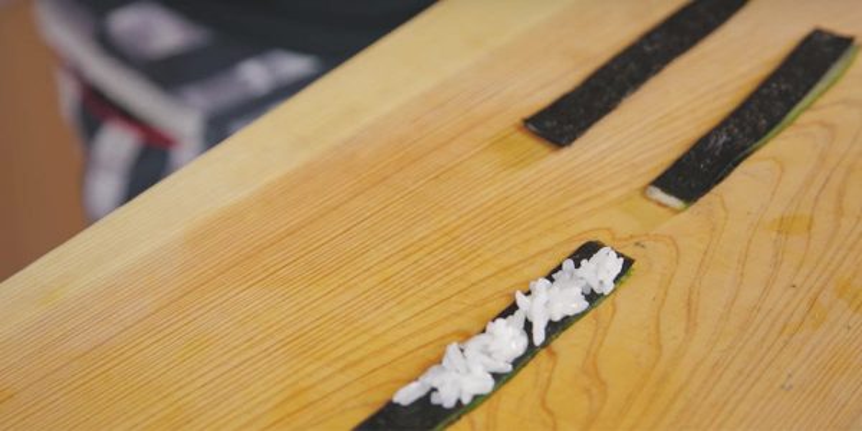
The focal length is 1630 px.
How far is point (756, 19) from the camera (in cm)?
61.8
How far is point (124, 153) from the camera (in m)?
0.80
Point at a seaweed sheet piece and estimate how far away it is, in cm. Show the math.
Pixel: (756, 118)
Opposite edges: (660, 201), (851, 38)
Apparent size = sqrt((851 - 660)^2 + (201 - 38)^2) = 251 px
Actual size: about 8.8 cm
Depth = focal length * actual size / apparent size = 1630 * 8.8 / 251 = 57.1 cm
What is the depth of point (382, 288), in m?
0.52
